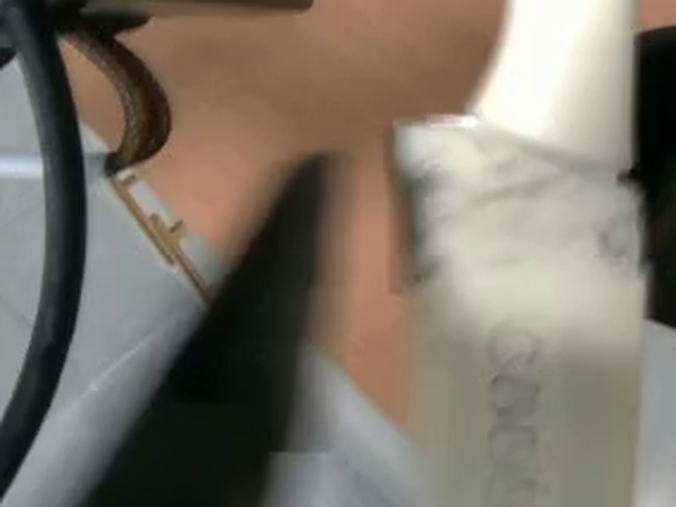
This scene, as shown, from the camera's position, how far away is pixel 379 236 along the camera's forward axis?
0.528 m

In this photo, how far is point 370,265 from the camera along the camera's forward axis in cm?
51.5

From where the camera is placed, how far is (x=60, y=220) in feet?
0.530

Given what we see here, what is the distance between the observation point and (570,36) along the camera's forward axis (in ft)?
0.449

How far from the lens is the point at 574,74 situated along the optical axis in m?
0.137

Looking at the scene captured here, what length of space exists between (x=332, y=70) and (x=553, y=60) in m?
0.532

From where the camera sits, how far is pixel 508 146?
13.3 centimetres

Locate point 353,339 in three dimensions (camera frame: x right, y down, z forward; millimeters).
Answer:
(11, 52, 487)

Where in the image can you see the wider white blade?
(517,332)

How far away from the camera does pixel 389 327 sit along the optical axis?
19.00 inches

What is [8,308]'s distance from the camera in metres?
1.337

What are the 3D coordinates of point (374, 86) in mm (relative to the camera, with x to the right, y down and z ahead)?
(30, -136, 630)
